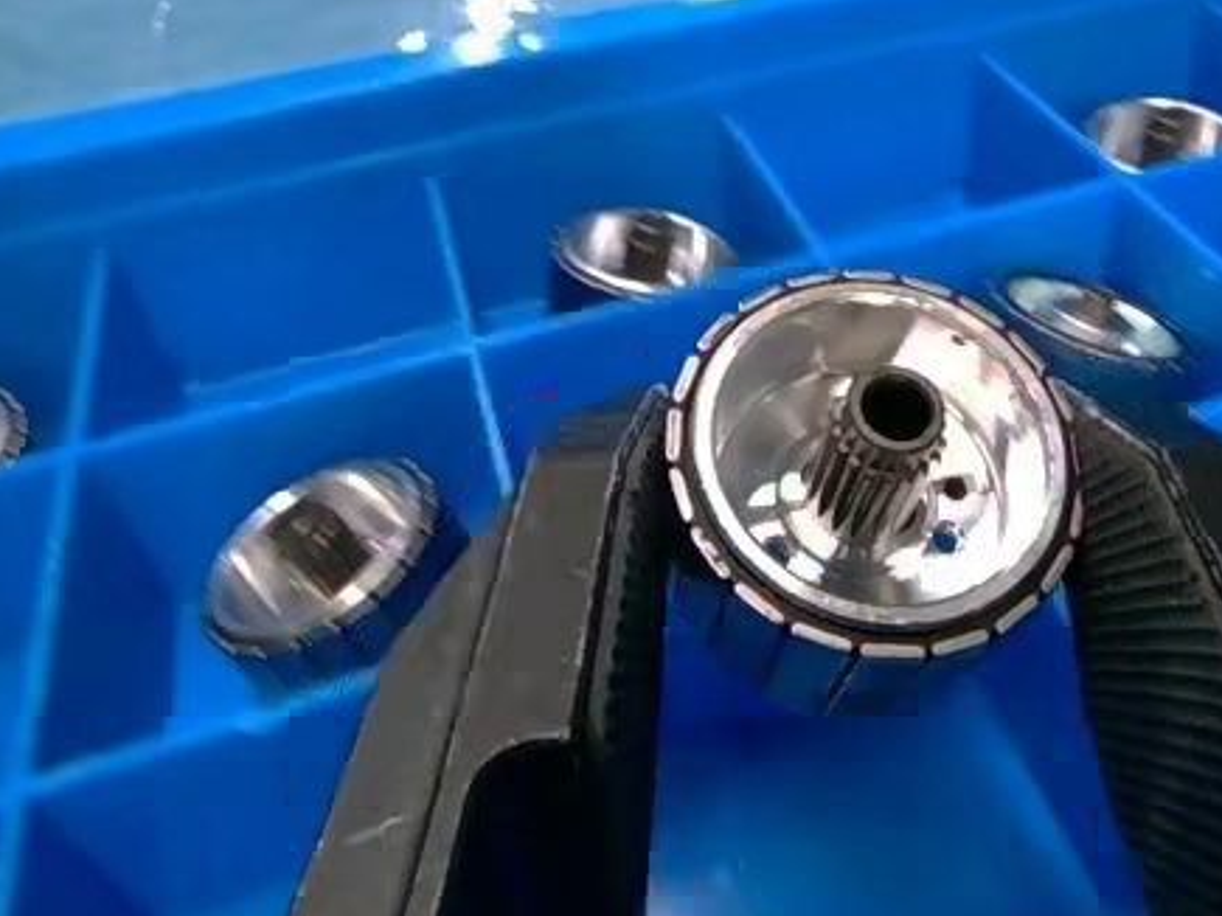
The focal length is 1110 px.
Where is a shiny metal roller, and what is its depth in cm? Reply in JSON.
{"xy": [866, 445], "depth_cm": 8.5}
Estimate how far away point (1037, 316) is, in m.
0.166
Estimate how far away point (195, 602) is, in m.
0.162
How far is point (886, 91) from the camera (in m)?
0.203
